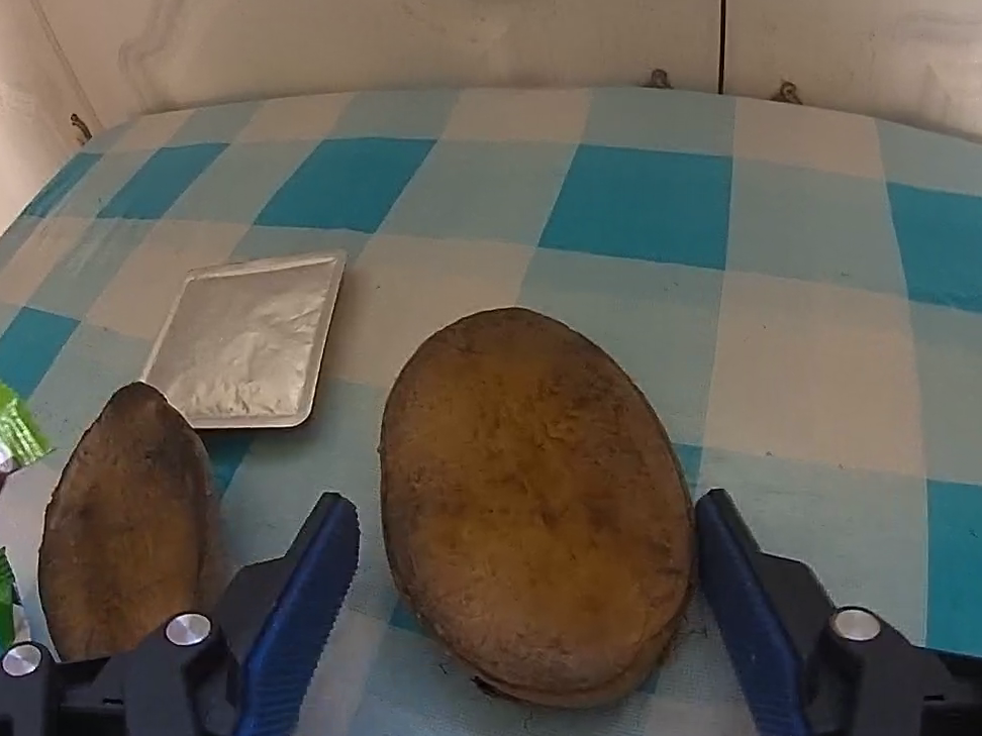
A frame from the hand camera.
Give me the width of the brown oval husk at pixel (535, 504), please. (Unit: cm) 5.9cm
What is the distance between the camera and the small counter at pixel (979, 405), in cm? 13.0cm
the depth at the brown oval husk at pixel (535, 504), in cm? 11.5cm
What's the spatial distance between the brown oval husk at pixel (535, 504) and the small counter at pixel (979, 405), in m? 0.116m
